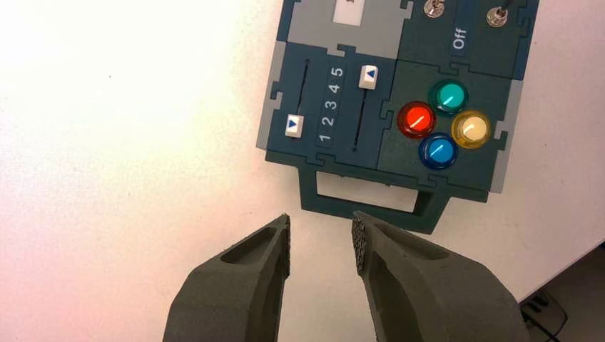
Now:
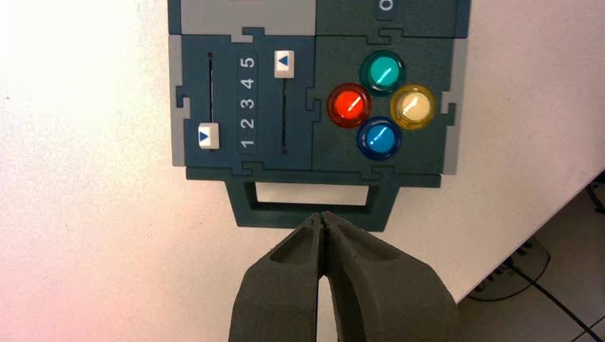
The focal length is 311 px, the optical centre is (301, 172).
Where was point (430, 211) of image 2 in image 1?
[464, 235]
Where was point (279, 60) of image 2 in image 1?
[367, 73]
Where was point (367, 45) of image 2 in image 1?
[438, 74]
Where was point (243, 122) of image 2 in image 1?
[324, 119]
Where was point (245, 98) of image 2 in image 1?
[330, 100]
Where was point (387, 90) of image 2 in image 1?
[450, 112]
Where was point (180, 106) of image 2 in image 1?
[273, 98]
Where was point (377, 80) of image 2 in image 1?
[443, 102]
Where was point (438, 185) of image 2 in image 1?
[484, 200]
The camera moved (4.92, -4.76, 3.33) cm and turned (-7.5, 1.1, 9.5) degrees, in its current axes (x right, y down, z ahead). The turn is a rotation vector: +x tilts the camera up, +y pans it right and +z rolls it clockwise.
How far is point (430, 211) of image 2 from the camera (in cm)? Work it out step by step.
In image 1: (464, 235)
Lens distortion: small
With the camera's turn undone = (464, 235) rotated by (7.5, -1.1, -9.5) degrees = (459, 167)
Parallax in y = 167 − 211 = -44 px
Pixels from centre = 167 − 172 = -5 px
Depth = (focal length × move down − pixels from centre × move ahead) ÷ parallax = (311 × (-4.76) − (-5) × 3.33) ÷ (-44) = (-1480.36 − (-16.65)) ÷ (-44) = -1463.71 ÷ (-44) = 33.3 cm
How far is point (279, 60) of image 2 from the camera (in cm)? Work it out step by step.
In image 1: (367, 73)
Lens distortion: small
With the camera's turn undone = (367, 73) rotated by (7.5, -1.1, -9.5) degrees = (343, 17)
Parallax in x = 343 − 279 = 64 px
Pixels from centre = 343 − 301 = 42 px
Depth = (focal length × move right − pixels from centre × move ahead) ÷ parallax = (311 × 4.92 − 42 × 3.33) ÷ 64 = (1530.12 − 139.86) ÷ 64 = 1390.26 ÷ 64 = 21.7 cm
